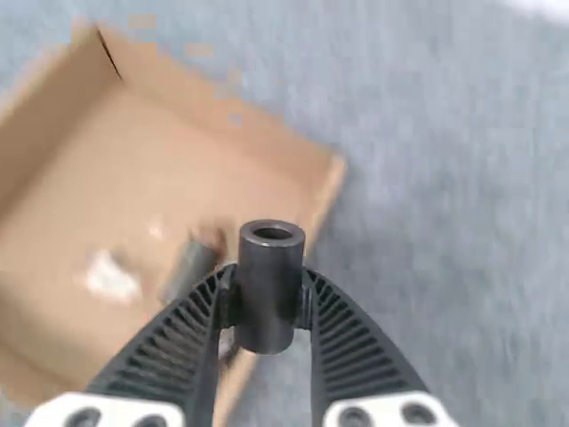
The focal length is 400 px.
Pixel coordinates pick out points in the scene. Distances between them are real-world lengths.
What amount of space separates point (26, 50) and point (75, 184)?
0.403 ft

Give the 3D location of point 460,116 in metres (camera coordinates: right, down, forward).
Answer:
(0.118, -0.068, 0.282)

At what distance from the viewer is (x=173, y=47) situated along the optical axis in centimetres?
29.3

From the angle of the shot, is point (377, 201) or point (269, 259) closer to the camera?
point (269, 259)

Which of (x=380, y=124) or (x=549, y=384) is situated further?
(x=380, y=124)

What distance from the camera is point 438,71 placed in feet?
0.97

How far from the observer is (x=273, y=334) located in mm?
116

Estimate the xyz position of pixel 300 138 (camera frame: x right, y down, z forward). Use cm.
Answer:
(0.4, -4.1, 21.4)

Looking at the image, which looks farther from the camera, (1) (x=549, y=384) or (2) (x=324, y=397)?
(1) (x=549, y=384)

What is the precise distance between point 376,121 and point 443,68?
0.235 feet

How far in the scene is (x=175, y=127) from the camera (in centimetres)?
26.0

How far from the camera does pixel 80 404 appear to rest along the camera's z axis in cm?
7.3

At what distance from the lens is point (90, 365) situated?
0.20 meters

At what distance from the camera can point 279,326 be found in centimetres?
11.5

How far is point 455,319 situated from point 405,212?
69 millimetres

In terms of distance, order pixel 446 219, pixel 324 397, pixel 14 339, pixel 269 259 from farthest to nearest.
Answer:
1. pixel 446 219
2. pixel 14 339
3. pixel 269 259
4. pixel 324 397

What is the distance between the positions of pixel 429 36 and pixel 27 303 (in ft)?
1.05

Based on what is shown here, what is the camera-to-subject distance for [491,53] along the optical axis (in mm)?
306

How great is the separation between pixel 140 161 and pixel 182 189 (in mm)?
33

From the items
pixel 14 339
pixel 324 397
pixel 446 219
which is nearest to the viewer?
pixel 324 397

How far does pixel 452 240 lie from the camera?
0.807ft

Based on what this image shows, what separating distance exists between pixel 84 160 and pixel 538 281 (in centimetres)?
28.3

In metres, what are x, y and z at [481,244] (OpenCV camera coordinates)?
(0.115, 0.018, 0.246)
